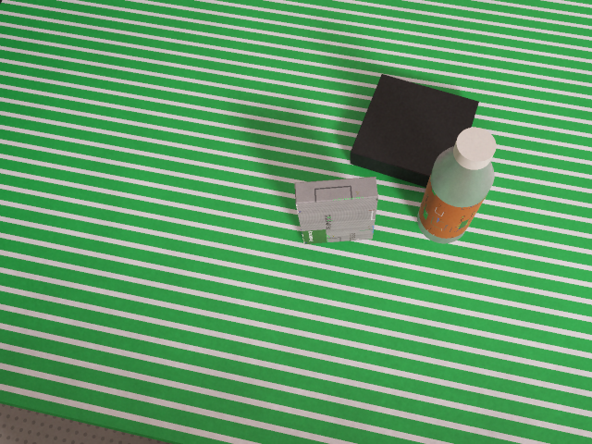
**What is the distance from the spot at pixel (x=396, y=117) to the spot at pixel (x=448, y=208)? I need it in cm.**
14.6 cm

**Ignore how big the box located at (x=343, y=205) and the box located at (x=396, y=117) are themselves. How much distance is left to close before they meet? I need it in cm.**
5.6 cm

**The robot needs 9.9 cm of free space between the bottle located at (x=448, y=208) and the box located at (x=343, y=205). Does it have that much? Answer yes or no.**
no

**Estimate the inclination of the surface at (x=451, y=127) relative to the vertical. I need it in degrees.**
90 deg

